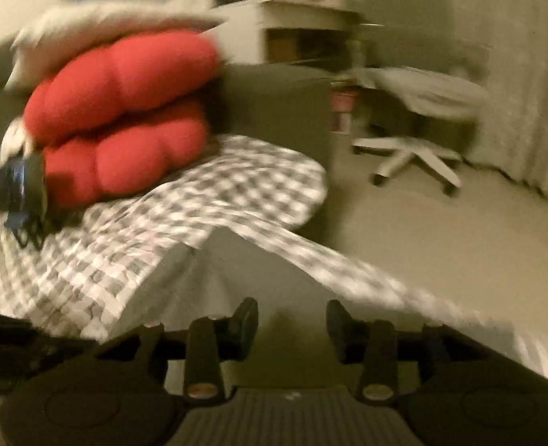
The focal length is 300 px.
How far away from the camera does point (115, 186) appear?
1.250 ft

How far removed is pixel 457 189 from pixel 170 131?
1133 millimetres

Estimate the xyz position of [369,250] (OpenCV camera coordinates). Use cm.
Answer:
(28.7, 8.1, 85.7)

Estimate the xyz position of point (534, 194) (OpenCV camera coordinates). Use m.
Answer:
(1.255, -0.153, 1.025)

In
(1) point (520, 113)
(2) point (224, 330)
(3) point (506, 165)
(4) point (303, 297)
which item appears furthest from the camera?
(3) point (506, 165)

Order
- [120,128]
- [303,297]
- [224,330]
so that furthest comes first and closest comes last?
1. [120,128]
2. [303,297]
3. [224,330]

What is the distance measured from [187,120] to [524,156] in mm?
1543

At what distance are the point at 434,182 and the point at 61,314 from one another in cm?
131.2

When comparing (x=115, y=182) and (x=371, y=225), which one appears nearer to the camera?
(x=115, y=182)

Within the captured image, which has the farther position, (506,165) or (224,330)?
(506,165)

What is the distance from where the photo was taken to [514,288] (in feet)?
2.166

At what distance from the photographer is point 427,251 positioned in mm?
828

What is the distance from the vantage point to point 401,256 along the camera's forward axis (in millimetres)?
822

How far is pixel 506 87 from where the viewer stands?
99.8 centimetres

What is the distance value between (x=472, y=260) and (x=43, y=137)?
108.9 centimetres

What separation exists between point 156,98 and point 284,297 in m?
0.353

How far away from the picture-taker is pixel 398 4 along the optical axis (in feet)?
3.310

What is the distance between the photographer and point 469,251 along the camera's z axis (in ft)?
2.642

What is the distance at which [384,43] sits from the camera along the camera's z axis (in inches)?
43.11

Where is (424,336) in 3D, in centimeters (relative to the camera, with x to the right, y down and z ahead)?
(4.7, 3.5, 7.9)

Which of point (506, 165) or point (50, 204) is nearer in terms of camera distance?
point (50, 204)

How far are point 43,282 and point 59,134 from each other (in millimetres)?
216

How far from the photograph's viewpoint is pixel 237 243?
0.942 feet
